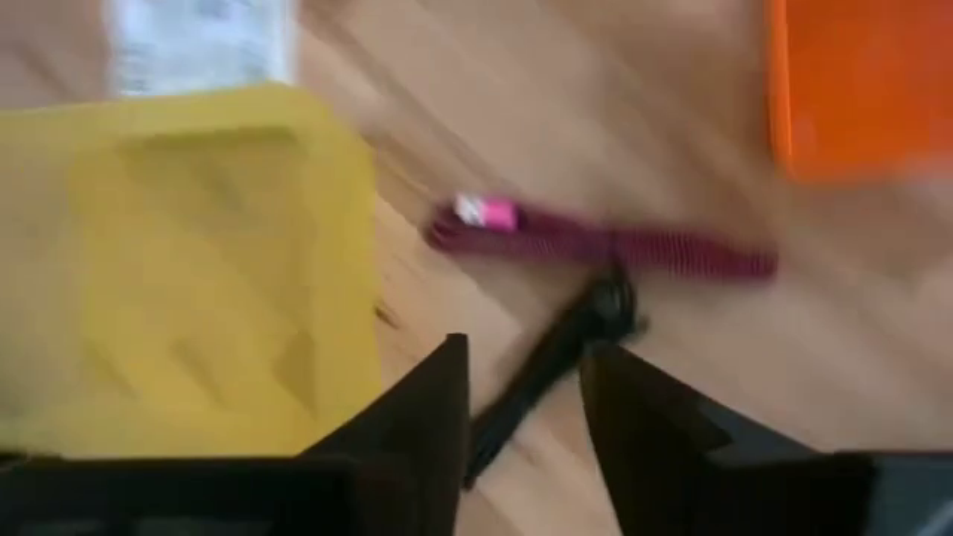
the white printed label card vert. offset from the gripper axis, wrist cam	3.2 inches up.
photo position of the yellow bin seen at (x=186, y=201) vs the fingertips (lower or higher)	Higher.
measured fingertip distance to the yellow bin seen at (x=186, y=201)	11.6 inches.
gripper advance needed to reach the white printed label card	8.4 inches.
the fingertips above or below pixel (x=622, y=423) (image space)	Above.
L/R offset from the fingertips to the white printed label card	7.2 inches to the left.
